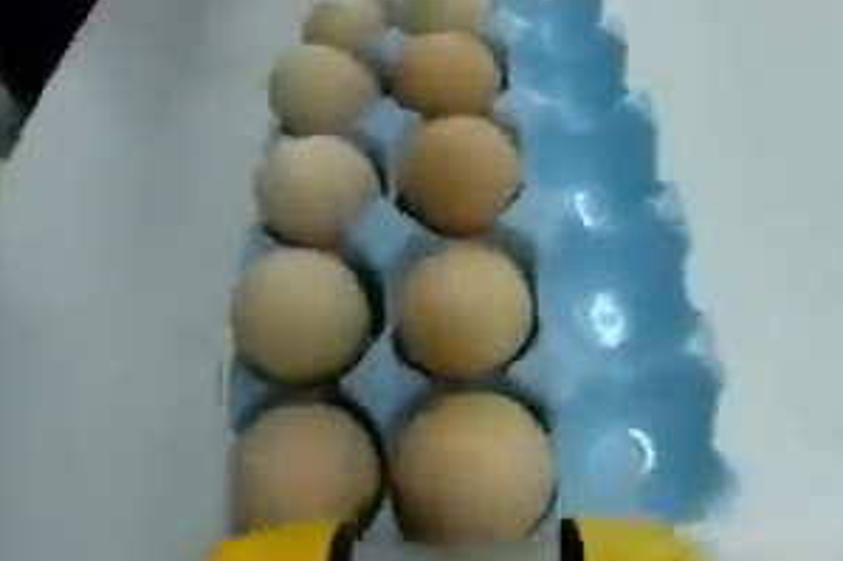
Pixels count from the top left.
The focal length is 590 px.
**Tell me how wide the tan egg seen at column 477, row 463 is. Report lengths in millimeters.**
approximately 40 mm

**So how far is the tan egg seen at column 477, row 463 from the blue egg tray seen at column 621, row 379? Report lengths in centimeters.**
approximately 5.5 cm

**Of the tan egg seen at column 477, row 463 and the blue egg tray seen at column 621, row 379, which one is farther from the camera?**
the blue egg tray

